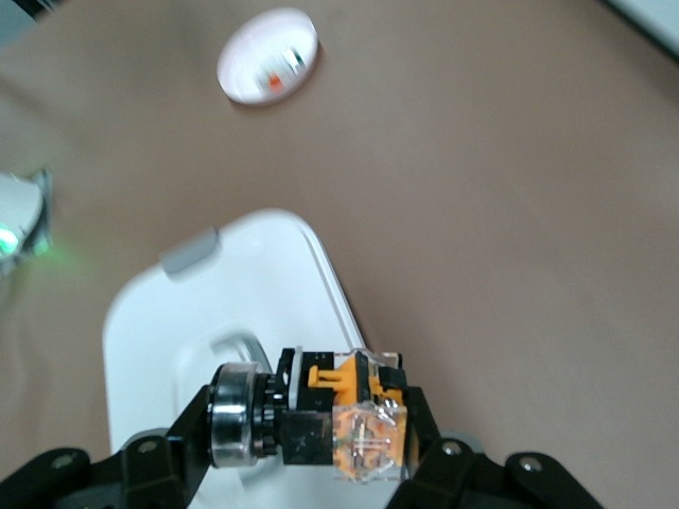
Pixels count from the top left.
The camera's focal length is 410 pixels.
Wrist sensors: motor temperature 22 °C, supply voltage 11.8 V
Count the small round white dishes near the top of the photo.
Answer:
One
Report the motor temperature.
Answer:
22 °C
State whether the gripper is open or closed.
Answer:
The gripper is partly open, with its fingers held apart by the object between them.
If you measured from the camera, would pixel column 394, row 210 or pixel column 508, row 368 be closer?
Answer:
pixel column 508, row 368
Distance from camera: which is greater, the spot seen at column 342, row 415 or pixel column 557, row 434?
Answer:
pixel column 557, row 434
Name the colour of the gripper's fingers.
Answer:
Black
